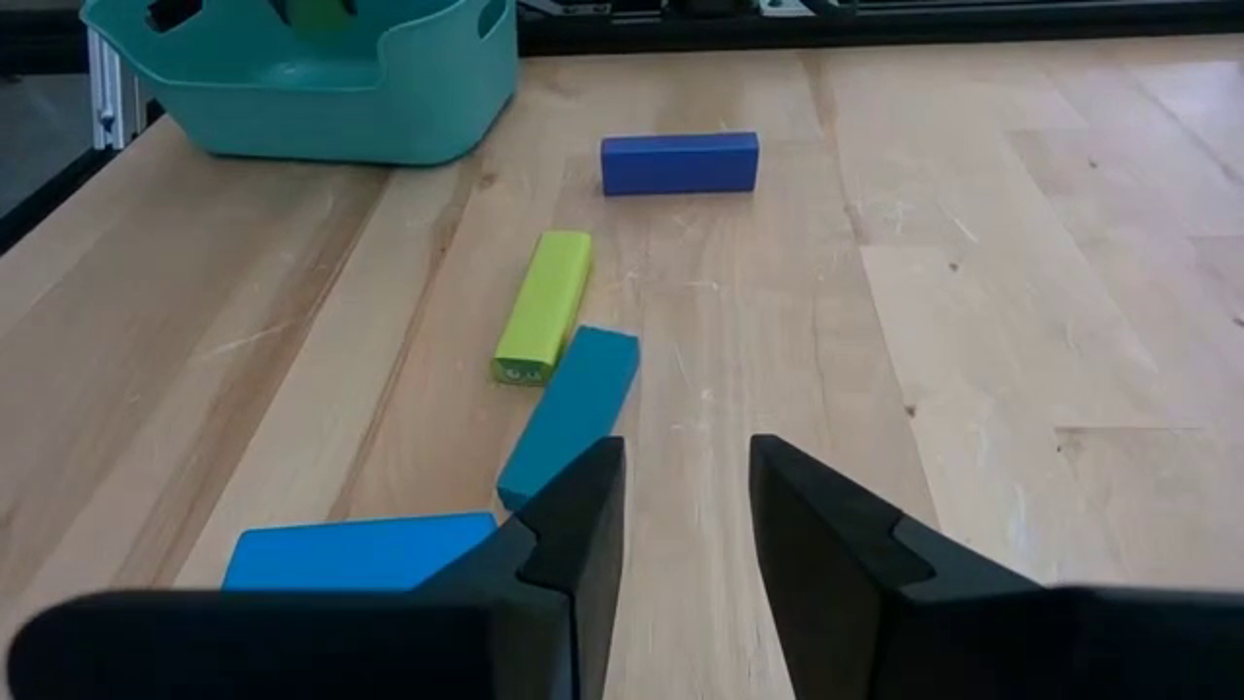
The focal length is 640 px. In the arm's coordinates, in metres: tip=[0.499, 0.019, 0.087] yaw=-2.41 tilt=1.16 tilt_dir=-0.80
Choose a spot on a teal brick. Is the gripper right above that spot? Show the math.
Teal brick: pixel (568, 413)
Where the gripper would land: (694, 654)
Error right in the image ≈ -0.036 m
Error up in the image ≈ 0.072 m
Image right, in the arm's axes = (cos(yaw), sin(yaw)) = (cos(-2.41), sin(-2.41)) = (-0.744, -0.668)
Image up, in the arm's axes = (-sin(yaw), cos(yaw)) = (0.668, -0.744)
Move = error right × image right + error up × image up = -0.036 × (-0.744, -0.668) + 0.072 × (0.668, -0.744) = (0.075, -0.030) m
Goal = tip + move = (0.499, 0.019) + (0.075, -0.030) = (0.574, -0.011) m
Length of the move = √(0.075² + (-0.030)²) = 0.081 m
Lined up (within 0.02 m)? 0.081 ≥ 0.02, so no
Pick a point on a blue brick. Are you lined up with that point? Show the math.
Blue brick: pixel (360, 551)
Where the gripper would land: (694, 654)
Error right in the image ≈ -0.093 m
Error up in the image ≈ 0.024 m
Image right, in the arm's axes = (cos(yaw), sin(yaw)) = (cos(-2.41), sin(-2.41)) = (-0.744, -0.668)
Image up, in the arm's axes = (-sin(yaw), cos(yaw)) = (0.668, -0.744)
Move = error right × image right + error up × image up = -0.093 × (-0.744, -0.668) + 0.024 × (0.668, -0.744) = (0.085, 0.044) m
Goal = tip + move = (0.499, 0.019) + (0.085, 0.044) = (0.584, 0.063) m
Length of the move = √(0.085² + 0.044²) = 0.096 m
Lined up (within 0.02 m)? 0.096 ≥ 0.02, so no
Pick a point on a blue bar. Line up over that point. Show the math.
Blue bar: pixel (679, 164)
Where the gripper would land: (694, 654)
Error right in the image ≈ 0.010 m, ignoring height (the point only appears left of the landing spot because of the viewpoint)
Error up in the image ≈ 0.217 m
Image right, in the arm's axes = (cos(yaw), sin(yaw)) = (cos(-2.41), sin(-2.41)) = (-0.744, -0.668)
Image up, in the arm's axes = (-sin(yaw), cos(yaw)) = (0.668, -0.744)
Move = error right × image right + error up × image up = 0.010 × (-0.744, -0.668) + 0.217 × (0.668, -0.744) = (0.138, -0.168) m
Goal = tip + move = (0.499, 0.019) + (0.138, -0.168) = (0.637, -0.149) m
Length of the move = √(0.138² + (-0.168)²) = 0.217 m
Lined up to begin with (within 0.02 m)? 0.217 ≥ 0.02, so no
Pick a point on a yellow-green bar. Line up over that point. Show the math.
Yellow-green bar: pixel (541, 306)
Where the gripper would land: (694, 654)
Error right in the image ≈ -0.050 m
Error up in the image ≈ 0.125 m
Image right, in the arm's axes = (cos(yaw), sin(yaw)) = (cos(-2.41), sin(-2.41)) = (-0.744, -0.668)
Image up, in the arm's axes = (-sin(yaw), cos(yaw)) = (0.668, -0.744)
Move = error right × image right + error up × image up = -0.050 × (-0.744, -0.668) + 0.125 × (0.668, -0.744) = (0.121, -0.060) m
Goal = tip + move = (0.499, 0.019) + (0.121, -0.060) = (0.620, -0.041) m
Length of the move = √(0.121² + (-0.060)²) = 0.135 m
Lined up to begin with (within 0.02 m)? 0.135 ≥ 0.02, so no
